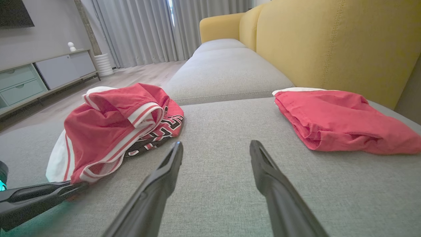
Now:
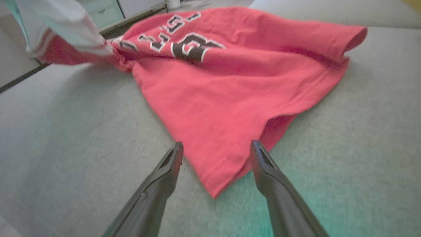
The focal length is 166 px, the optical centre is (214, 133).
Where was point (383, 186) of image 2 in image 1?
out of view
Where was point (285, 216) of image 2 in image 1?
on the gripper
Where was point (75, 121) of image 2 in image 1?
out of view
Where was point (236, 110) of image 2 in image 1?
hidden
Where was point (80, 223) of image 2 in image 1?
out of view
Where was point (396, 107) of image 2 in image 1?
hidden
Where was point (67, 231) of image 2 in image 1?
out of view
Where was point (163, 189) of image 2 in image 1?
on the gripper
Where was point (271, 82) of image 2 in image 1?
hidden
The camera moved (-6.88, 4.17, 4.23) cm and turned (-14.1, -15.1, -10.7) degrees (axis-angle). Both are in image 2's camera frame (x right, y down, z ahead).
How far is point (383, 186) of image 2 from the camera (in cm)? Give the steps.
In image 1: out of view, so can't triangulate
Depth ≈ 10.7 cm
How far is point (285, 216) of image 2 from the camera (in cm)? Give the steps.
In image 1: it moves with the camera, so can't triangulate
Depth ≈ 6.1 cm
